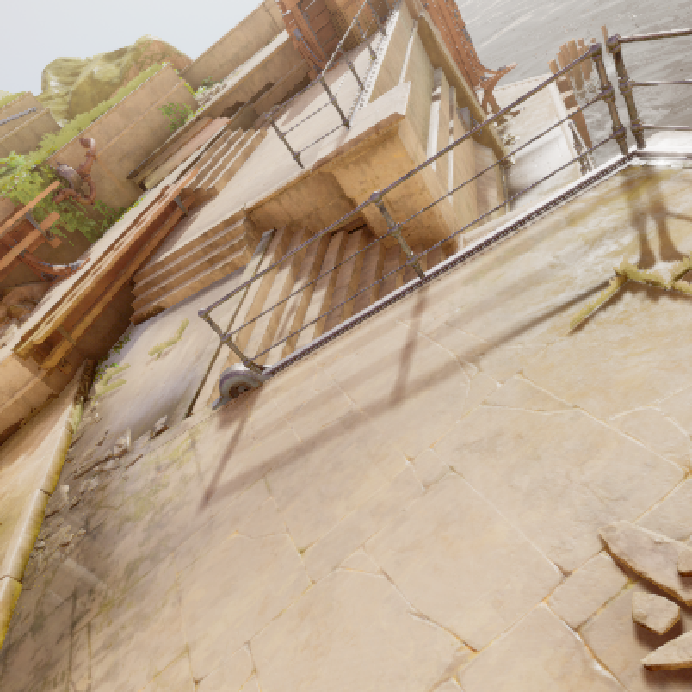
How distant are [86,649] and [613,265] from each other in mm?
5158

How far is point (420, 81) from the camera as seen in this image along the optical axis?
51.2ft

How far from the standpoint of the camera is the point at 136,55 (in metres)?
20.5

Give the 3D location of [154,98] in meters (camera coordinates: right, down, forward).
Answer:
(-5.43, -6.84, 16.33)

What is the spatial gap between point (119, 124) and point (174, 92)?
2.48 meters

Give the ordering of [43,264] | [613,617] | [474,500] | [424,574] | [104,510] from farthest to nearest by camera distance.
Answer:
[43,264] > [104,510] > [474,500] > [424,574] > [613,617]

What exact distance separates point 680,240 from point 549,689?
3180 millimetres

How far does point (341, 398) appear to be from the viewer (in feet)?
16.2

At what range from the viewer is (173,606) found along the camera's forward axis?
13.3ft

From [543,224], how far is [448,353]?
163 cm

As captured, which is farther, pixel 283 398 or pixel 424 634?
pixel 283 398

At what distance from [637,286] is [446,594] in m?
2.50

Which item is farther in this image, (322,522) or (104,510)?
(104,510)

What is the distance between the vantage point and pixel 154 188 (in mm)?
14749

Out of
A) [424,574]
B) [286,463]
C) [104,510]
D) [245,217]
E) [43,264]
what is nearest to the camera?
[424,574]

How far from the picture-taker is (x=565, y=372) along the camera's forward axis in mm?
3681

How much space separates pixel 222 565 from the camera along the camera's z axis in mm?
4109

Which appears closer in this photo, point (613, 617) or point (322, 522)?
point (613, 617)

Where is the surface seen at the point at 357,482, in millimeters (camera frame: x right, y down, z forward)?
(81, 1022, 3983)

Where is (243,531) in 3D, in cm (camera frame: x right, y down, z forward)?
(-83, 151, 429)

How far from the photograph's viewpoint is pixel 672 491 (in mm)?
2692

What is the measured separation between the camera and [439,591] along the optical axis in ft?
9.67

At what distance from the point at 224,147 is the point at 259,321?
25.6 feet
